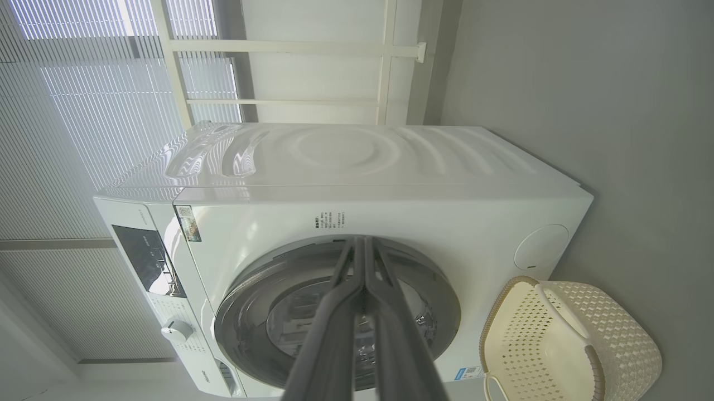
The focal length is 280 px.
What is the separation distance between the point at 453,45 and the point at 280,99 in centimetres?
80.1

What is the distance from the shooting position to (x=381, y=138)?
0.690 m

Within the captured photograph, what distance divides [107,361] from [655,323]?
3.330m

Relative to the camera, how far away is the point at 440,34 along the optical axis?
1.043 metres

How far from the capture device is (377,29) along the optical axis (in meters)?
1.199

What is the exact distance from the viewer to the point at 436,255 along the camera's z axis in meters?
0.506

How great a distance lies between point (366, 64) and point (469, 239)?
3.627 feet

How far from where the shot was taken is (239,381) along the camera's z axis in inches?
28.23

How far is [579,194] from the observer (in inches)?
18.89

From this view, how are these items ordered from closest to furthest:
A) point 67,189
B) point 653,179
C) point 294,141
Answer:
1. point 653,179
2. point 294,141
3. point 67,189

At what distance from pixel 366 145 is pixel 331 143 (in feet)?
0.265

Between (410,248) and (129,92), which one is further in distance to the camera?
(129,92)

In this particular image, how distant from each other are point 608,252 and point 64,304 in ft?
9.886

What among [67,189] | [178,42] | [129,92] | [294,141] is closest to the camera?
[294,141]

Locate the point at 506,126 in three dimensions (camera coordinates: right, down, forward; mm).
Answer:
(424, -267, 764)

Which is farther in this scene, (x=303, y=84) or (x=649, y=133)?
(x=303, y=84)

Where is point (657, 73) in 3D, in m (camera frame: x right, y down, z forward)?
(0.458, -0.224, 0.385)

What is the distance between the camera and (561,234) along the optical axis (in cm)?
51.5

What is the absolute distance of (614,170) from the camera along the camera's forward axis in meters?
0.462

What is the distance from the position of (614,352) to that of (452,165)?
0.394 m

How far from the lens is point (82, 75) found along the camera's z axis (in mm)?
1242

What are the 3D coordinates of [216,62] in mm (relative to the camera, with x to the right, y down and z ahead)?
(-623, -720, 1230)

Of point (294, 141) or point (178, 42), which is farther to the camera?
point (178, 42)
